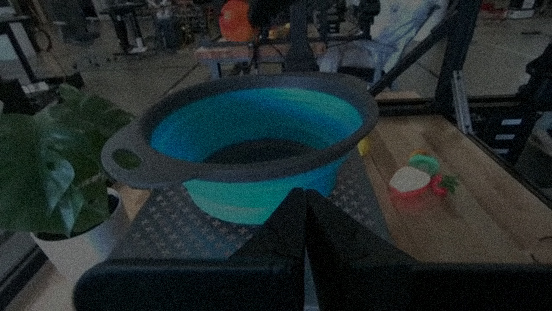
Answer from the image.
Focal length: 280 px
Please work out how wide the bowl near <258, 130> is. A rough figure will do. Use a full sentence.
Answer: The estimated width of the bowl near <258, 130> is 0.17 meters.
